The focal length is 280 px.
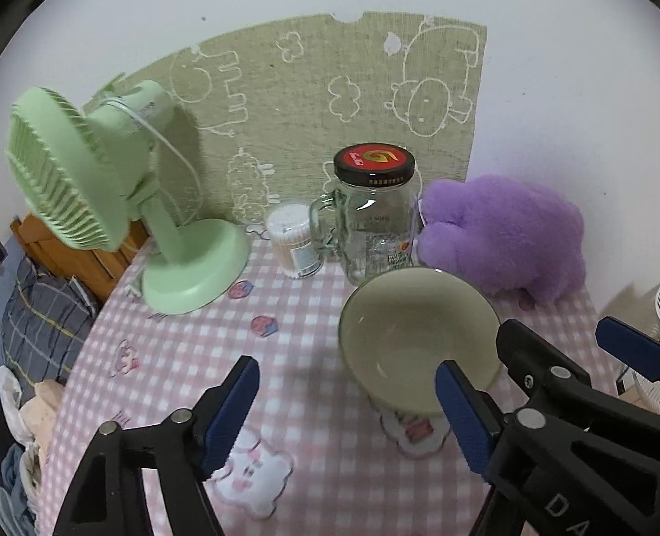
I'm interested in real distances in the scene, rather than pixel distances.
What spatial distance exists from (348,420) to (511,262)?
0.736ft

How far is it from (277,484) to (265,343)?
14.0 centimetres

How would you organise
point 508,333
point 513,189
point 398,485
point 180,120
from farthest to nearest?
point 180,120 > point 513,189 > point 398,485 > point 508,333

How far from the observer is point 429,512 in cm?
14.4

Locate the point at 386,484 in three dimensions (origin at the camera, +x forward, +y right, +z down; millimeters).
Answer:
(168, 42, 170)

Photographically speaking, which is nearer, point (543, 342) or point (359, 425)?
point (543, 342)

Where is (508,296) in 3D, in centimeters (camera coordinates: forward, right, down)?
(27.7, 20.7, 3.1)

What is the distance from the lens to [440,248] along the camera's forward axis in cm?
28.0

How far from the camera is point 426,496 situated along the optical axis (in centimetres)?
15.4

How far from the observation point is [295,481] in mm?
176

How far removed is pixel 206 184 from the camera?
0.38 metres

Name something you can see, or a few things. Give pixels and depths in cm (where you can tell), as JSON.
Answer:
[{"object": "pink checked tablecloth", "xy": [298, 332], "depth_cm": 27.7}, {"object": "purple plush toy", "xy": [506, 237], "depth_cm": 24.4}, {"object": "pale green bowl", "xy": [417, 339], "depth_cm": 22.4}, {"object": "glass jar mug", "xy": [374, 223]}, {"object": "green desk fan", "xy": [116, 196], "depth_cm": 17.5}]

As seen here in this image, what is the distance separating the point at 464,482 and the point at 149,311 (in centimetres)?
40.3

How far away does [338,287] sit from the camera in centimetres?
31.3

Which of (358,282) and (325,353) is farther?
(358,282)

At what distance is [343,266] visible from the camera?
312mm

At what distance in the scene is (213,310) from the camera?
30.8cm

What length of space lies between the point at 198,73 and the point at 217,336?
0.32m
